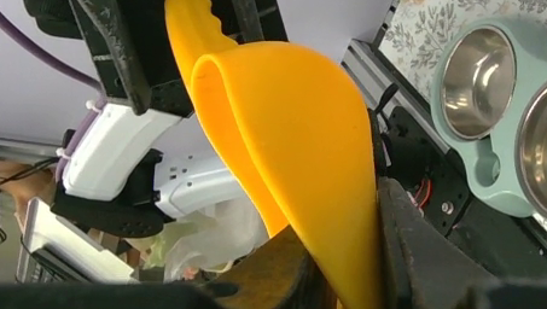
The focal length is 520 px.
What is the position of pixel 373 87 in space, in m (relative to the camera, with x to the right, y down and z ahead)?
(0.154, -0.102, 0.782)

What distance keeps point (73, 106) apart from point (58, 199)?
0.913 ft

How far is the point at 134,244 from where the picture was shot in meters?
0.781

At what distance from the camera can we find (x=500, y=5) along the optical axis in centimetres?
55.1

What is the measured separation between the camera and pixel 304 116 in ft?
0.357

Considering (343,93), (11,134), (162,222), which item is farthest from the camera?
(11,134)

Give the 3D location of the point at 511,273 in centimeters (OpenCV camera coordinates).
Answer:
(23.3, 11.8, 49.0)

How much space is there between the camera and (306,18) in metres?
0.834

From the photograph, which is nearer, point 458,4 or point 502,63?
point 502,63

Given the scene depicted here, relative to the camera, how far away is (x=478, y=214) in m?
0.541

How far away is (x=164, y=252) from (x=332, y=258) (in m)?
0.705

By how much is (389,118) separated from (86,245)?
47.3 cm

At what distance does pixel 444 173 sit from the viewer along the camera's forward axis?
59.4cm

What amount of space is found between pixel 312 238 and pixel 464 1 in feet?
1.974

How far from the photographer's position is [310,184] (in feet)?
0.344

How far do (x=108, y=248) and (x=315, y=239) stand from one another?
30.36 inches

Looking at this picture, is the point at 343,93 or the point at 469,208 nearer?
the point at 343,93

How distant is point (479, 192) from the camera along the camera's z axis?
47.5 centimetres

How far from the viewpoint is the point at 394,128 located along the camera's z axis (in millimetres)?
704

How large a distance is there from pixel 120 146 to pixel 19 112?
36.7 cm

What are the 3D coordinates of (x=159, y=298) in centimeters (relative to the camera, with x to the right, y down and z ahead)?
(-0.7, 0.9, 3.6)

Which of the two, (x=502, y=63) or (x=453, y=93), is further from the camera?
(x=453, y=93)

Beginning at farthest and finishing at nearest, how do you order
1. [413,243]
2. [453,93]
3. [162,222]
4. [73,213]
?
[162,222] → [73,213] → [453,93] → [413,243]
